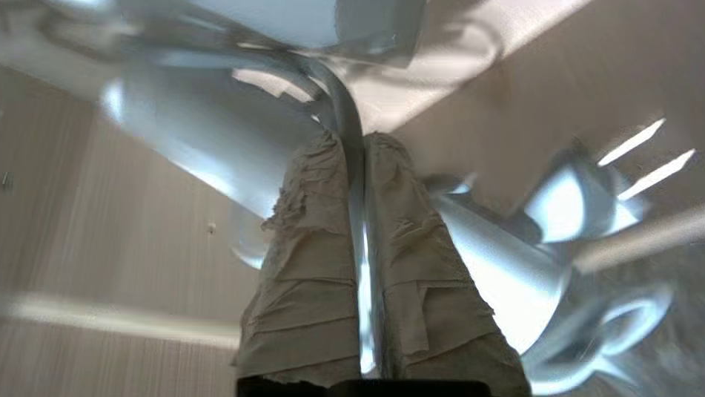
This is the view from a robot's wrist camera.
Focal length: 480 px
Where along the depth axis is pixel (6, 222), counting from the camera, in centimetres? Return JSON.
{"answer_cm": 20.2}

Can you see whether pixel (671, 292) or pixel (81, 347) is farther from the camera? Return JSON.
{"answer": "pixel (671, 292)"}

Judging by depth only, is pixel (686, 335) nearer to the viewer than pixel (115, 373)? Return JSON.
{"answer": false}

please estimate depth for pixel (101, 199)
I need it in centimetres. Return JSON.
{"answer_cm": 23.8}

So how far away from us is pixel (170, 214) in this picture, in centimetres? Return JSON.
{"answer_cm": 26.4}

What is the distance between pixel (115, 373) and pixel (170, 214), measured point to point, in centimetres? Return JSON.
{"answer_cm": 8.6}

